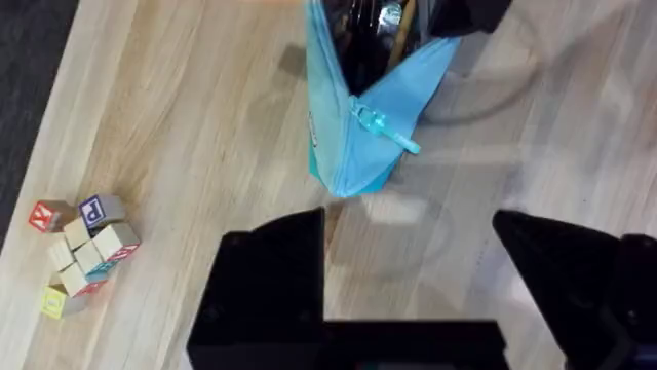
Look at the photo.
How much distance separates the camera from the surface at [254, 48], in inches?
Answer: Roughly 16.3 inches.
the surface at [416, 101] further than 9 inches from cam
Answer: yes
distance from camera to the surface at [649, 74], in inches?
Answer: 12.8 inches from the camera.
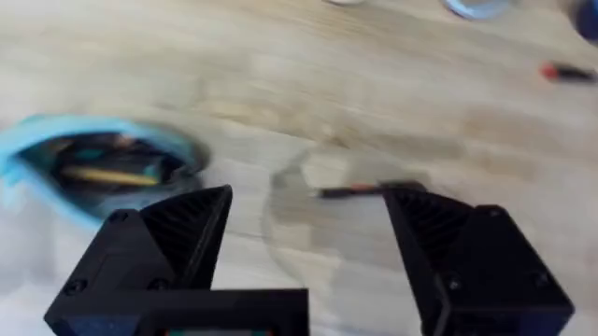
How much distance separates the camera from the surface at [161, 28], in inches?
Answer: Roughly 16.8 inches.
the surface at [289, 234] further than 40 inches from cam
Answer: no
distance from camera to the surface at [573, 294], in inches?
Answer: 16.6 inches from the camera.
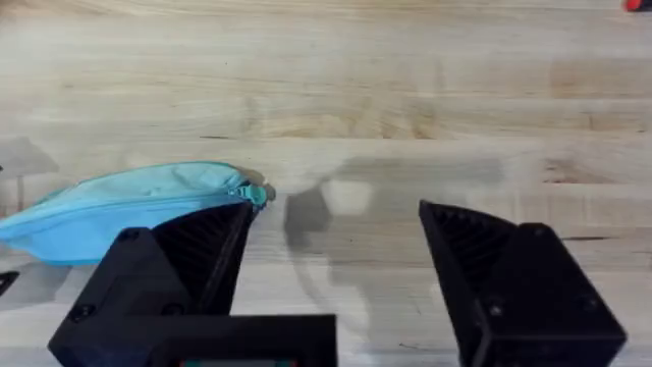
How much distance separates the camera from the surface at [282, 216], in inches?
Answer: Roughly 15.7 inches.
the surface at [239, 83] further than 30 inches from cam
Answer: no
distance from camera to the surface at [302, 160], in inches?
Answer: 15.9 inches from the camera.
